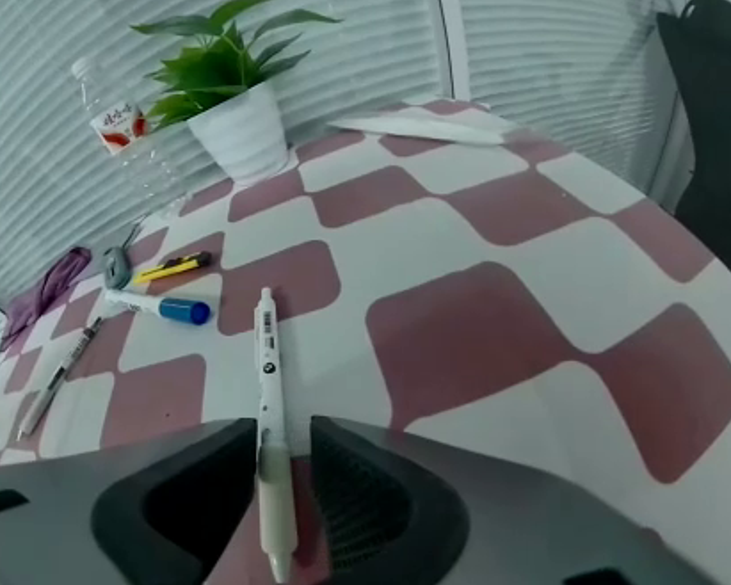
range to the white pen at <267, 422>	104 mm
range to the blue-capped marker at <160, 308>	155 mm
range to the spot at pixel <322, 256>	180 mm
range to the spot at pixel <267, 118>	240 mm
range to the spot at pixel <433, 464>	74 mm
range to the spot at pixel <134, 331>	163 mm
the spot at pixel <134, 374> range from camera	137 mm
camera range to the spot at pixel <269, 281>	173 mm
